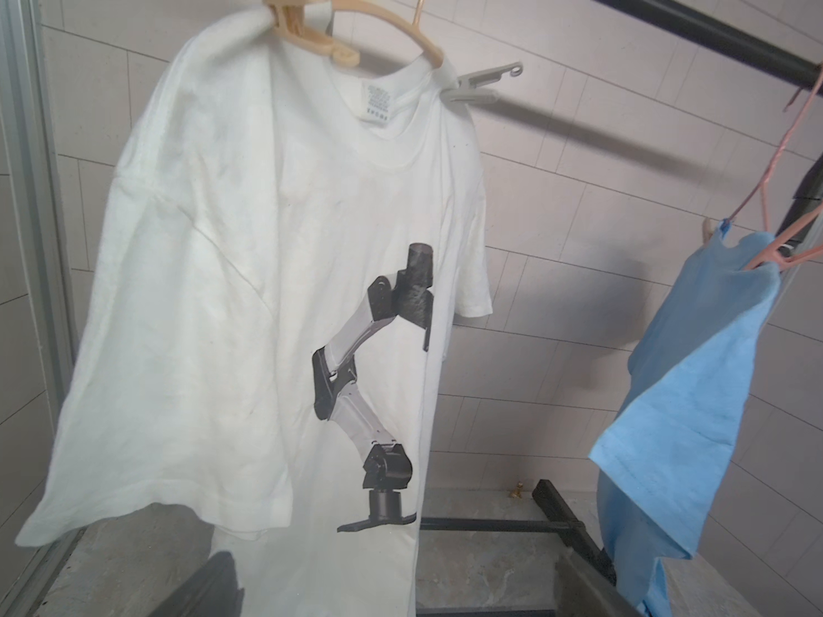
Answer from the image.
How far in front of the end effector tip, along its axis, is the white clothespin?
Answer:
14.7 inches
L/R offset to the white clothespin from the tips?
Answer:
2.8 inches to the right
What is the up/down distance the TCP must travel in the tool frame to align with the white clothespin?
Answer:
5.6 inches up
